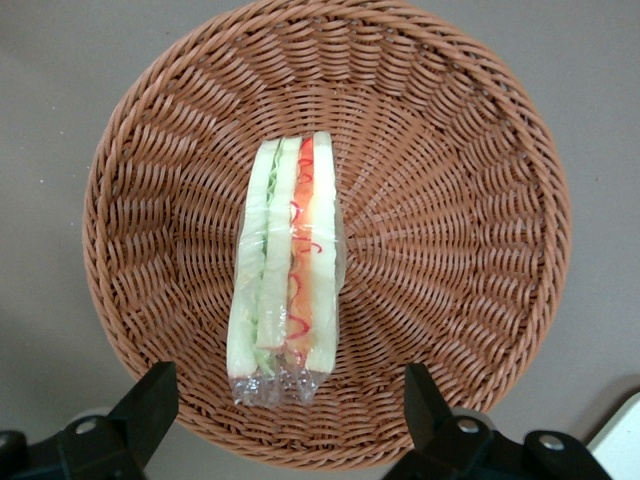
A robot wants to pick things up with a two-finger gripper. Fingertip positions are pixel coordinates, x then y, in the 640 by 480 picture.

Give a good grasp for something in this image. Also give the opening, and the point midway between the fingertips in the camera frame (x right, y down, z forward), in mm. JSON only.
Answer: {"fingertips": [[219, 256], [359, 296]], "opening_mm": 72, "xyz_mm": [-16, 15, 191]}

